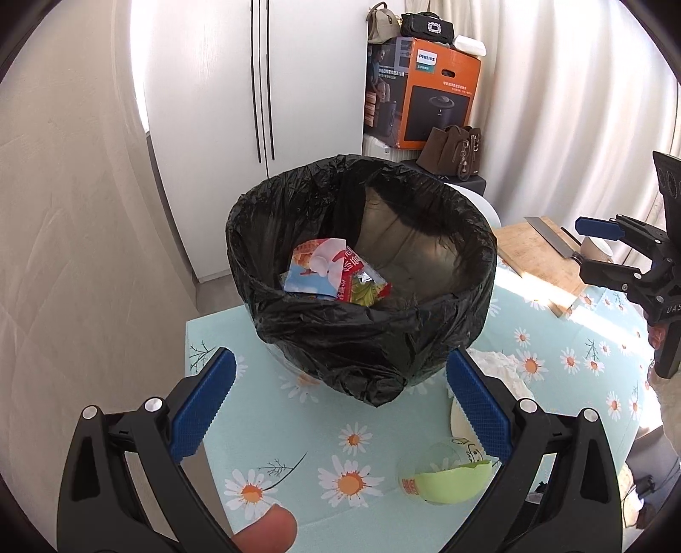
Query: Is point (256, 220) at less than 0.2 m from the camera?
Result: Nope.
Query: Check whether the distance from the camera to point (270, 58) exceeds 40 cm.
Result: Yep.
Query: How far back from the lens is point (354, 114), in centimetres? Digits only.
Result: 109.4
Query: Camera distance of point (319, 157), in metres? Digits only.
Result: 1.186
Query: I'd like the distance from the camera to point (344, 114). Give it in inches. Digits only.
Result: 42.4
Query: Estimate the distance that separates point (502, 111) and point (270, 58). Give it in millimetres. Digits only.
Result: 1031
